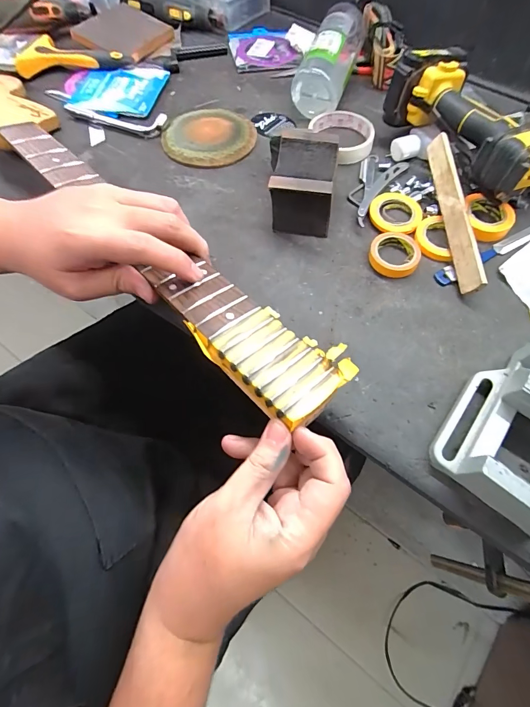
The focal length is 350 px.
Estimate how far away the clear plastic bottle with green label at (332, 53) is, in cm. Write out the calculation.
Opposite edges: (352, 3), (305, 118)
Real span across the view ≈ 17.4 cm
Apparent span = √((352 - 305)² + (118 - 3)²) = 124 px
Distance from the camera = focal length · real span / apparent span = 350 · 17.4 / 124 = 49.1 cm
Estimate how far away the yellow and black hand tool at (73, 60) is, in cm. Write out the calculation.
Opposite edges: (15, 72), (129, 57)
Real span across the view ≈ 17.1 cm
Apparent span = √((129 - 15)² + (72 - 57)²) = 115 px
Distance from the camera = focal length · real span / apparent span = 350 · 17.1 / 115 = 52.0 cm
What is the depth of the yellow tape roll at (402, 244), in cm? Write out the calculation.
Opposite edges: (368, 255), (421, 255)
Real span across the view ≈ 5.6 cm
Apparent span = 421 - 368 = 53 px
Distance from the camera = focal length · real span / apparent span = 350 · 5.6 / 53 = 37.0 cm
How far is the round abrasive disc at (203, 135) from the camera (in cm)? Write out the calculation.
Opposite edges: (161, 138), (257, 138)
Real span across the view ≈ 12.6 cm
Apparent span = 257 - 161 = 96 px
Distance from the camera = focal length · real span / apparent span = 350 · 12.6 / 96 = 45.9 cm
